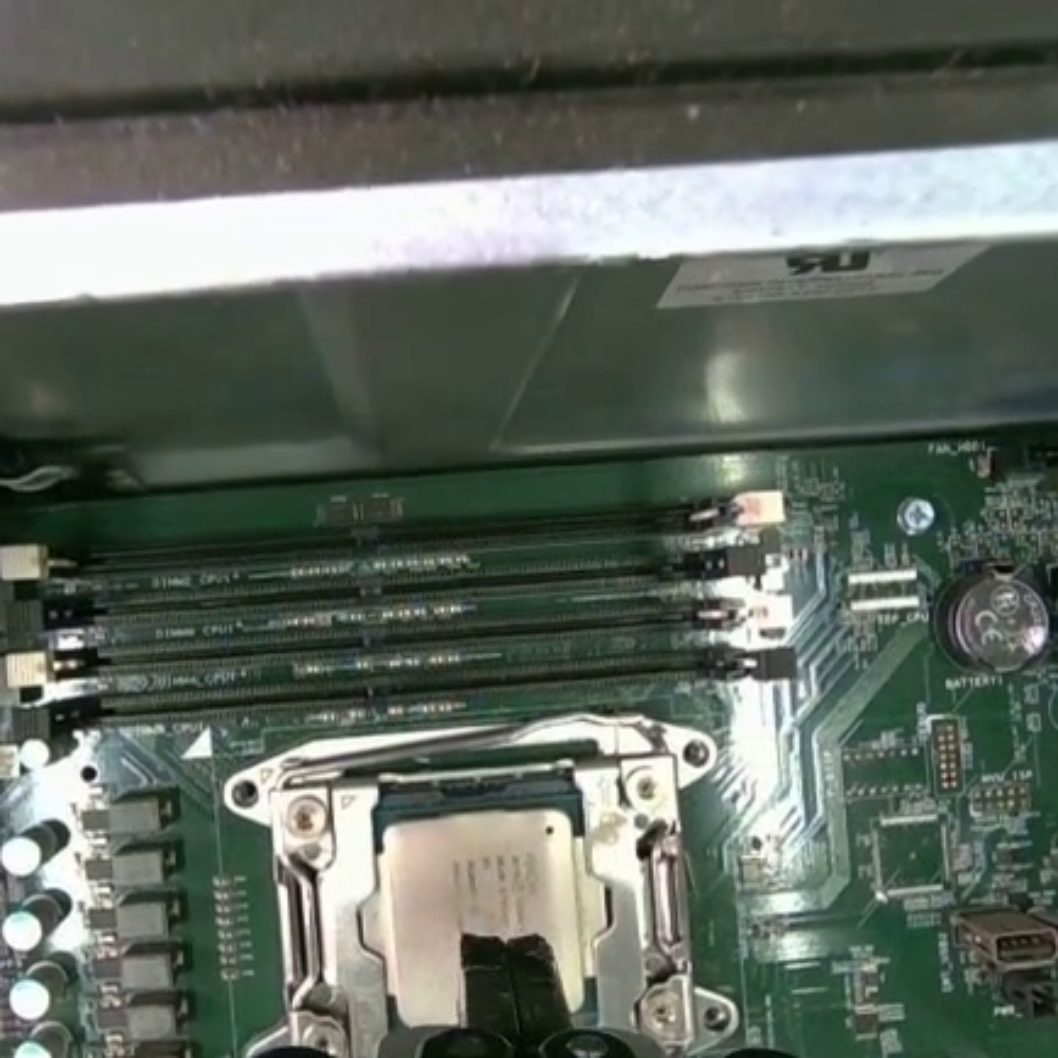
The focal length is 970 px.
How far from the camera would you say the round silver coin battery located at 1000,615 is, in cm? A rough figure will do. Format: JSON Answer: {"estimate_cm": 20}
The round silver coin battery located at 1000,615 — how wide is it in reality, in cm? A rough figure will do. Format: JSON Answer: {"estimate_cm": 2}
